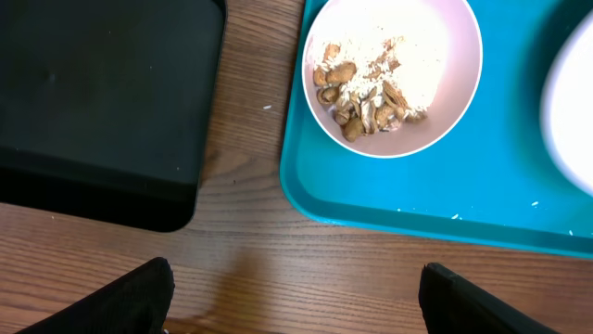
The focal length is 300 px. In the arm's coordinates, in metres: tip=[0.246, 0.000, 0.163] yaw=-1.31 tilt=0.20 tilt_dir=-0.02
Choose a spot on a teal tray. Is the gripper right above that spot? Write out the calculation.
Teal tray: pixel (483, 179)
Spot straight below the gripper: (286, 158)
Gap right in the picture ≈ 0.180 m
Gap up in the picture ≈ -0.023 m
Picture right, in the arm's axes = (cos(yaw), sin(yaw)) = (cos(-1.31), sin(-1.31)) = (0.258, -0.966)
Picture up, in the arm's axes = (-sin(yaw), cos(yaw)) = (0.966, 0.258)
Move = gap right * picture right + gap up * picture up = 0.180 * (0.258, -0.966) + (-0.023) * (0.966, 0.258) = (0.024, -0.180) m
Goal = tip + move = (0.246, 0.000) + (0.024, -0.180) = (0.270, -0.180) m
Distance to move = sqrt(0.024^2 + (-0.180)^2) = 0.182 m
Lined up (within 0.02 m)? 0.182 >= 0.02, so no
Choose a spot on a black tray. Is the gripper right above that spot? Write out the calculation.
Black tray: pixel (109, 60)
Spot straight below the gripper: (286, 158)
Gap right in the picture ≈ -0.135 m
Gap up in the picture ≈ 0.076 m
Picture right, in the arm's axes = (cos(yaw), sin(yaw)) = (cos(-1.31), sin(-1.31)) = (0.258, -0.966)
Picture up, in the arm's axes = (-sin(yaw), cos(yaw)) = (0.966, 0.258)
Move = gap right * picture right + gap up * picture up = -0.135 * (0.258, -0.966) + 0.076 * (0.966, 0.258) = (0.039, 0.150) m
Goal = tip + move = (0.246, 0.000) + (0.039, 0.150) = (0.285, 0.150) m
Distance to move = sqrt(0.039^2 + 0.150^2) = 0.155 m
Lined up (within 0.02 m)? 0.155 >= 0.02, so no
